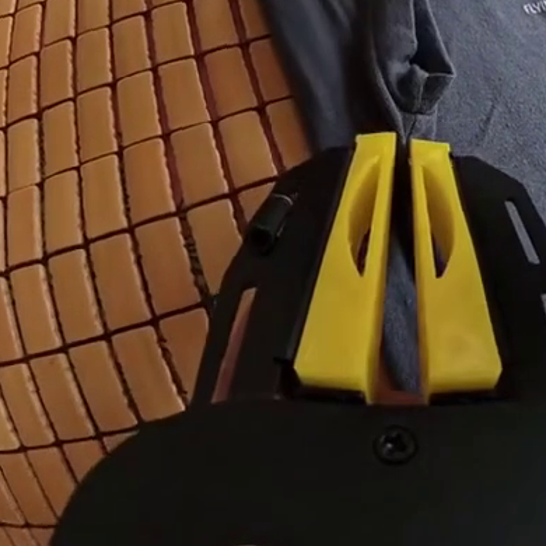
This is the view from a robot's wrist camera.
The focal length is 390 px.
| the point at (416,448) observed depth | 5.4 centimeters |
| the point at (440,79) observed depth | 17.3 centimeters |
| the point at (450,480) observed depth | 5.0 centimeters |
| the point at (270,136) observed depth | 18.5 centimeters |
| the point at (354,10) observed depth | 18.3 centimeters |
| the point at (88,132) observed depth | 19.3 centimeters |
